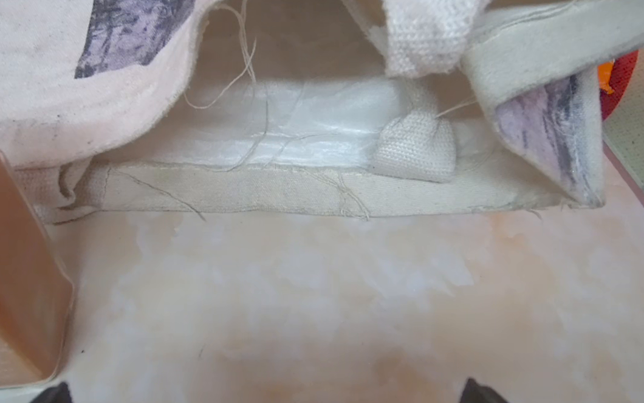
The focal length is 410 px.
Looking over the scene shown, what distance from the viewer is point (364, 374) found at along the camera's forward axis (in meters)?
0.176

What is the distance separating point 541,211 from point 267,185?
0.154 metres

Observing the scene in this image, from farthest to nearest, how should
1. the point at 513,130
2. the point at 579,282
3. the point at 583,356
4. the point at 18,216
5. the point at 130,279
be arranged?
the point at 579,282 > the point at 583,356 > the point at 130,279 > the point at 513,130 > the point at 18,216

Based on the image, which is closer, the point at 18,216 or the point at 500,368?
the point at 18,216

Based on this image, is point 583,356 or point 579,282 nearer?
point 583,356

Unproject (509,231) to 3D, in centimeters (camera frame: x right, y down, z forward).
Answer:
(9.8, 1.4, 23.7)

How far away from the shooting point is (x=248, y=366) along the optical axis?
6.60 inches

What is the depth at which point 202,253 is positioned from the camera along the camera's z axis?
0.634ft

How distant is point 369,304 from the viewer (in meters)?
0.195

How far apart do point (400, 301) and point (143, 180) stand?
0.455 ft

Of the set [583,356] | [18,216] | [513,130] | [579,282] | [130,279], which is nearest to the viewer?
[18,216]

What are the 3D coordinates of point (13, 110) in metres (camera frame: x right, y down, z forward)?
(-0.143, -0.039, 0.168)

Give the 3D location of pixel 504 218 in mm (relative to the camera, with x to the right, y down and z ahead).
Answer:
(98, 8, 243)

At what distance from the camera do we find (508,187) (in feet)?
0.758

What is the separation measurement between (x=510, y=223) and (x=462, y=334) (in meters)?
0.075

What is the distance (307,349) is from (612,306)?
149 millimetres

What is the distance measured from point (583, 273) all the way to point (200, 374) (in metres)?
0.192

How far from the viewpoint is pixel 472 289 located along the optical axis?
21.1 centimetres

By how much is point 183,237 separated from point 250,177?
4.7cm

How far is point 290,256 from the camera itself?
0.202 m

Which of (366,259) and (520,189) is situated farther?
(520,189)

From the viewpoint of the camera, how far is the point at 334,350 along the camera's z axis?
0.179m

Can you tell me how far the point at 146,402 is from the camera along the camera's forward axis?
15.2 centimetres
